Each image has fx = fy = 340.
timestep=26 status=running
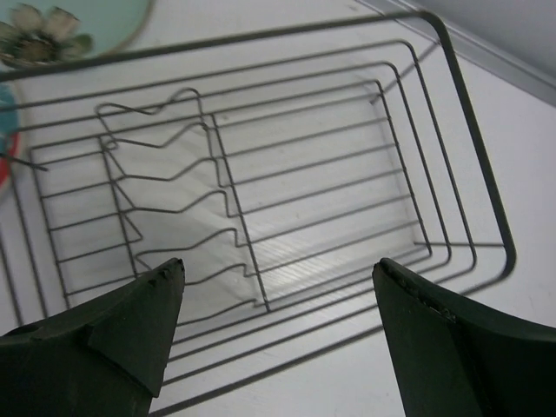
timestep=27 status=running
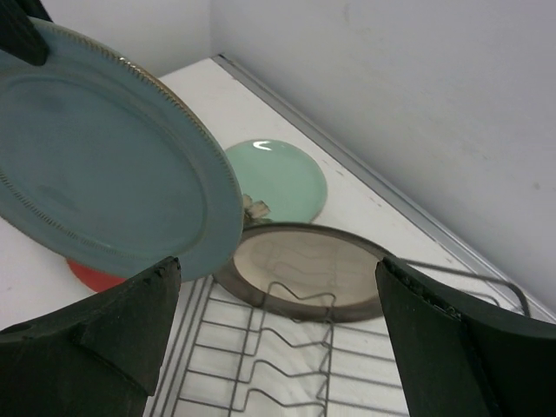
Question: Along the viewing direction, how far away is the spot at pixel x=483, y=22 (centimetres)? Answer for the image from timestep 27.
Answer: 42.5

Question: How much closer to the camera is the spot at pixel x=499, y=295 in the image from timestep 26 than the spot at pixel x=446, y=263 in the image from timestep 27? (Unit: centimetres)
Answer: 13.0

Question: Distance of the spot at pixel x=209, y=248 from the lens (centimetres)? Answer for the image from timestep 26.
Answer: 34.5

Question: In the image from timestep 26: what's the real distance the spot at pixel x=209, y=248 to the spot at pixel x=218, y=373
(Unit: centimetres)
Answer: 12.5

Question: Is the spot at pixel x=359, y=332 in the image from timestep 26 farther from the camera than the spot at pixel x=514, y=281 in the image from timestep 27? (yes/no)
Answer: no

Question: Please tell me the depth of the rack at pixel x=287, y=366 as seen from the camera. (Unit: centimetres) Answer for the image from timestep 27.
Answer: 42.6

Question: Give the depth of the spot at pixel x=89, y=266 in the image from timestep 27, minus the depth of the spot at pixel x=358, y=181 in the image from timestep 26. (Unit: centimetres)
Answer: -8.3

